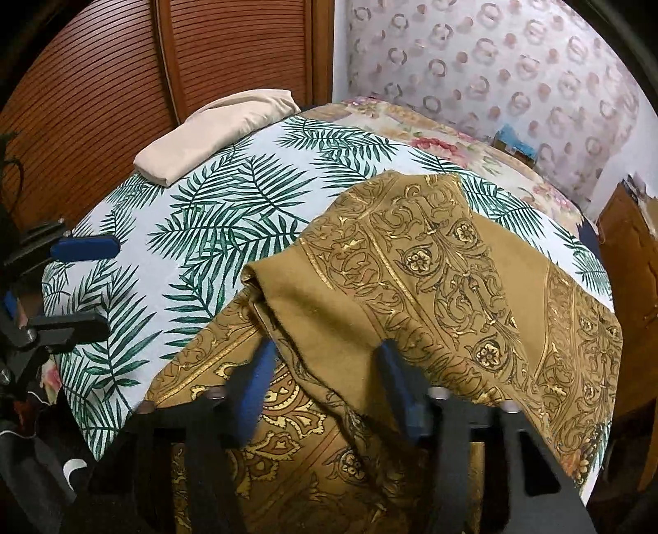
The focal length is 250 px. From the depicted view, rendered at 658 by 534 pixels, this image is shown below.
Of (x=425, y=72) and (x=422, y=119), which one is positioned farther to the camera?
(x=425, y=72)

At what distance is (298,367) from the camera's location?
10.5cm

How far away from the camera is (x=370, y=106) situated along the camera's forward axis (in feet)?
3.244

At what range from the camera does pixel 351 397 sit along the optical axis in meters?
0.096

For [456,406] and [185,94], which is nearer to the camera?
[456,406]

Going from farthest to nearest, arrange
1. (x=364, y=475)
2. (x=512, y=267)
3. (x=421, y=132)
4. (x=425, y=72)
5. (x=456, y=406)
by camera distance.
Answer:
(x=425, y=72) > (x=421, y=132) > (x=512, y=267) > (x=364, y=475) > (x=456, y=406)

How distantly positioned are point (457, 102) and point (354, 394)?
197.8 centimetres

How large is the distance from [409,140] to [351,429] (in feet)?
3.233

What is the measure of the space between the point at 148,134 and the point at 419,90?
1.742m

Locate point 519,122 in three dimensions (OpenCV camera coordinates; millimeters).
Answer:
(1275, -1053, 1110)

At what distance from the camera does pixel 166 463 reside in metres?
0.044

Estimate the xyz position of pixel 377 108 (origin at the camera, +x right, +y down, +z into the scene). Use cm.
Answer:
(23.2, -79.3, 98.6)

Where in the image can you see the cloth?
(432, 263)

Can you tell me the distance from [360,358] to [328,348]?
0.014 metres

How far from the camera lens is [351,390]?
0.319 ft

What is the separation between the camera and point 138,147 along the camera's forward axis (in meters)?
0.609

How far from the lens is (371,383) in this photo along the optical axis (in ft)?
0.318

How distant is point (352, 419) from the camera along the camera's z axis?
0.092m
